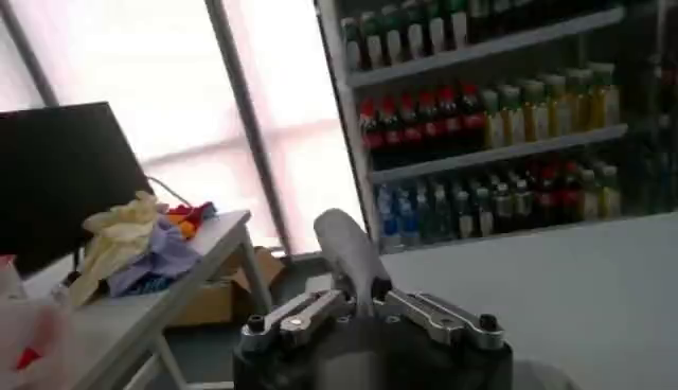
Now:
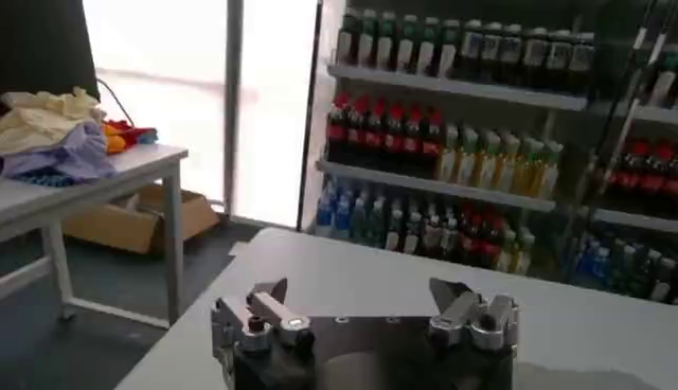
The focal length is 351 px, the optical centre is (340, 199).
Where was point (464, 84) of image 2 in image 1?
[484, 45]
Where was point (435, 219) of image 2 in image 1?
[504, 188]
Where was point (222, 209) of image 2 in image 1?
[283, 253]
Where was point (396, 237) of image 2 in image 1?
[469, 220]
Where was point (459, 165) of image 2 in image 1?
[509, 126]
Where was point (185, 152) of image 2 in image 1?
[248, 212]
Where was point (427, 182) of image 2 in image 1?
[482, 154]
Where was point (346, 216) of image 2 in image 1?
[412, 217]
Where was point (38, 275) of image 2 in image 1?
[152, 375]
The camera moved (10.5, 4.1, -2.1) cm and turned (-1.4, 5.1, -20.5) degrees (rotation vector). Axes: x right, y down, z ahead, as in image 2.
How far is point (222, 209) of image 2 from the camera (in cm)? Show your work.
Match in image 1: (283, 253)
Lens distortion: small
With the camera's turn undone = (283, 253) rotated by (1.4, -5.1, 20.5) degrees = (237, 216)
Disparity in x = 237 - 222 = 15 px
Pixels from centre = 237 - 340 = -103 px
Depth = (focal length * move right - pixels from centre * move ahead) / disparity = (351 * 10.5 - (-103) * (-2.1)) / 15 = (3685.5 - 216.3) / 15 = 3469.2 / 15 = 231.3 cm
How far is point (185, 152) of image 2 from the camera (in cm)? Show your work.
Match in image 1: (248, 212)
Lens distortion: small
With the camera's turn undone = (248, 212) rotated by (1.4, -5.1, 20.5) degrees = (217, 164)
Disparity in x = 217 - 185 = 32 px
Pixels from centre = 217 - 340 = -123 px
Depth = (focal length * move right - pixels from centre * move ahead) / disparity = (351 * 10.5 - (-123) * (-2.1)) / 32 = (3685.5 - 258.3) / 32 = 3427.2 / 32 = 107.1 cm
